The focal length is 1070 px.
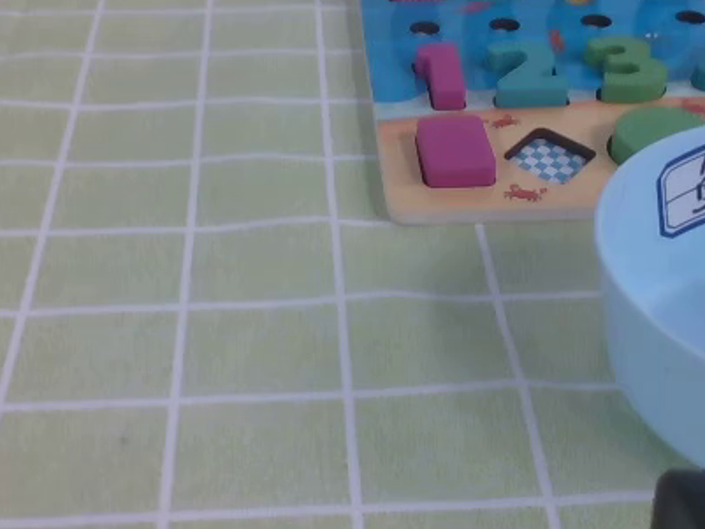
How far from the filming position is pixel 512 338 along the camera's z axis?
30.6cm

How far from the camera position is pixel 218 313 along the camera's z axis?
31.4 cm

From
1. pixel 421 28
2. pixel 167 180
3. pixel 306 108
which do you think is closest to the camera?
pixel 167 180

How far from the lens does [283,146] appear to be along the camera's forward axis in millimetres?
385

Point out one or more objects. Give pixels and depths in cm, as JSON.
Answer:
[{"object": "light blue bowl", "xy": [686, 345], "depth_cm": 23.7}]

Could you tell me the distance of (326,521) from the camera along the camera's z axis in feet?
0.838

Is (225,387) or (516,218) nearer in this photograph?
(225,387)

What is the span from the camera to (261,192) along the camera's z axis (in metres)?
0.363

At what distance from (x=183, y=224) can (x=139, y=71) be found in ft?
0.345

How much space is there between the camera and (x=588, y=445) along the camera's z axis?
27.4 cm

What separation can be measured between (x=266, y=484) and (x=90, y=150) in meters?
0.168

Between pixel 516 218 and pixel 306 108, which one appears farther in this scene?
pixel 306 108

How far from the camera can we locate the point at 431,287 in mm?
323

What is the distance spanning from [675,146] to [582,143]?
76 millimetres

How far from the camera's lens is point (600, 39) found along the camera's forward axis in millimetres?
421

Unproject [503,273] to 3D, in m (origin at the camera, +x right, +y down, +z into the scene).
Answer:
(0.046, 0.003, 0.329)

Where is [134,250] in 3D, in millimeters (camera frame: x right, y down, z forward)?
(-69, -4, 338)

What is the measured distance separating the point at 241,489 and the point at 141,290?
85mm
